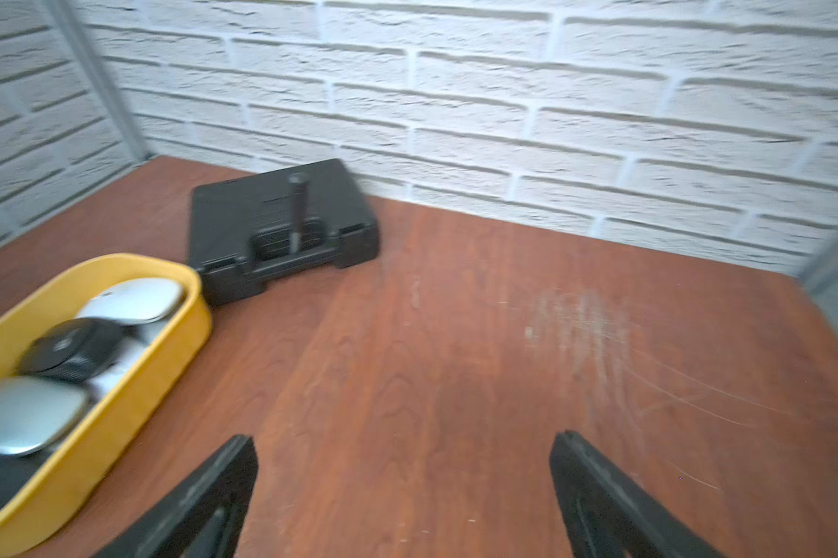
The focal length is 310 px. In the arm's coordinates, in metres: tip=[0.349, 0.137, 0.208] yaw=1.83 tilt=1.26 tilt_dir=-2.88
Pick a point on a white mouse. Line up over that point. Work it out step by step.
White mouse: at (137, 301)
Where the gripper would land: (402, 552)
Error right in the image: about -0.287 m
Error up in the image: about 0.184 m
Image right, in the arm's axes = (cos(yaw), sin(yaw)) = (cos(1.83), sin(1.83)) = (-0.256, 0.967)
Image up, in the arm's axes = (-sin(yaw), cos(yaw)) = (-0.967, -0.256)
Move = error right * image right + error up * image up = -0.287 * (-0.256, 0.967) + 0.184 * (-0.967, -0.256) = (-0.104, -0.325) m
Goal = tip + move = (0.349, 0.137) + (-0.104, -0.325) = (0.245, -0.188) m
Distance to move = sqrt((-0.104)^2 + (-0.325)^2) = 0.341 m
Lined up already (within 0.02 m)? 0.341 >= 0.02, so no
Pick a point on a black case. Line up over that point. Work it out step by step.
Black case: at (242, 223)
Where the gripper would land: (402, 552)
Error right in the image: about -0.214 m
Error up in the image: about 0.297 m
Image right, in the arm's axes = (cos(yaw), sin(yaw)) = (cos(1.83), sin(1.83)) = (-0.256, 0.967)
Image up, in the arm's axes = (-sin(yaw), cos(yaw)) = (-0.967, -0.256)
Move = error right * image right + error up * image up = -0.214 * (-0.256, 0.967) + 0.297 * (-0.967, -0.256) = (-0.232, -0.283) m
Goal = tip + move = (0.349, 0.137) + (-0.232, -0.283) = (0.117, -0.146) m
Distance to move = sqrt((-0.232)^2 + (-0.283)^2) = 0.366 m
Lined up already (within 0.02 m)? 0.366 >= 0.02, so no
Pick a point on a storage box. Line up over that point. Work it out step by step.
Storage box: at (50, 498)
Where the gripper would land: (402, 552)
Error right in the image: about -0.258 m
Error up in the image: about 0.020 m
Image right, in the arm's axes = (cos(yaw), sin(yaw)) = (cos(1.83), sin(1.83)) = (-0.256, 0.967)
Image up, in the arm's axes = (-sin(yaw), cos(yaw)) = (-0.967, -0.256)
Move = error right * image right + error up * image up = -0.258 * (-0.256, 0.967) + 0.020 * (-0.967, -0.256) = (0.047, -0.255) m
Goal = tip + move = (0.349, 0.137) + (0.047, -0.255) = (0.396, -0.118) m
Distance to move = sqrt(0.047^2 + (-0.255)^2) = 0.259 m
Lined up already (within 0.02 m)? 0.259 >= 0.02, so no
